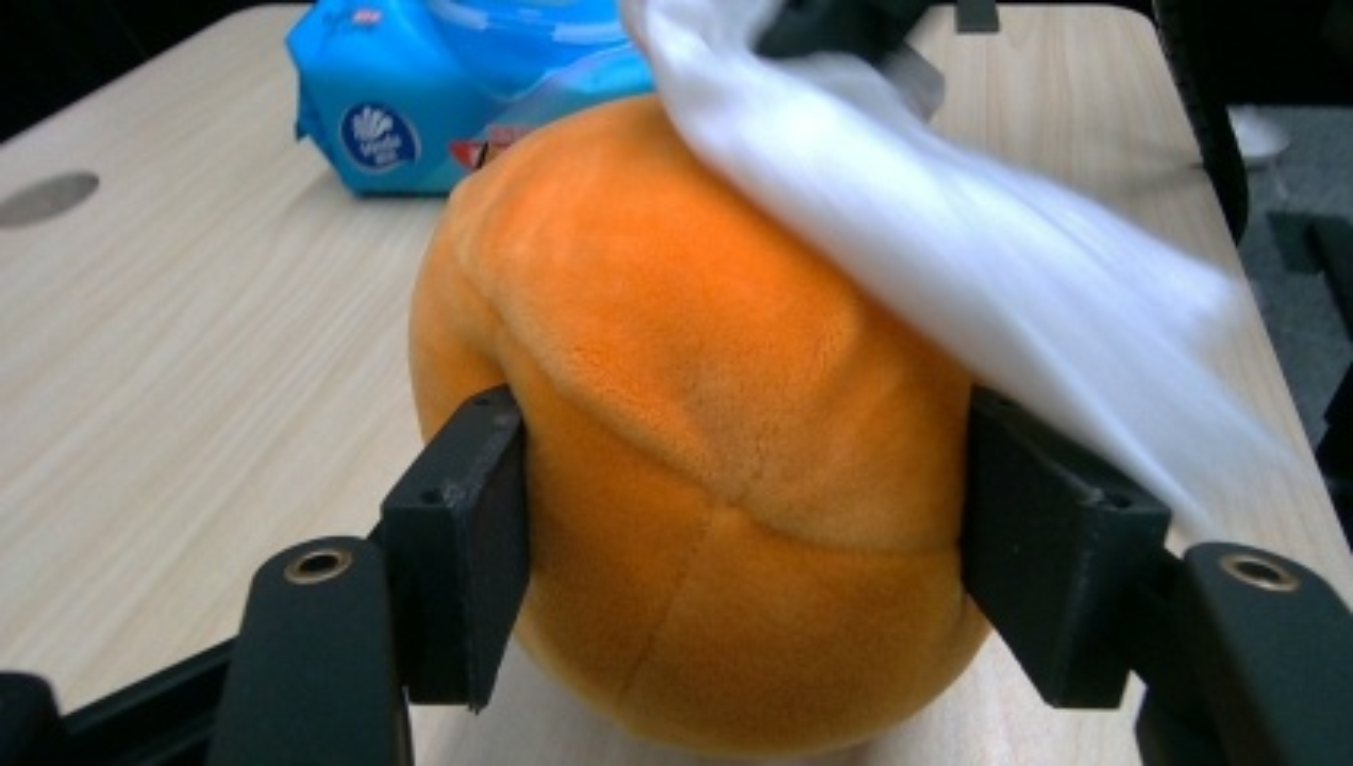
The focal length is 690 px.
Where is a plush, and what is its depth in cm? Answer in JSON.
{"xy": [748, 614], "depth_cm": 7.8}
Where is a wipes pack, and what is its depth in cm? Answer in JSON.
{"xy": [435, 75], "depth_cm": 25.5}
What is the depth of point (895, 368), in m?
0.079
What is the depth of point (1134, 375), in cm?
7.6
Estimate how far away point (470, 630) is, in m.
0.069
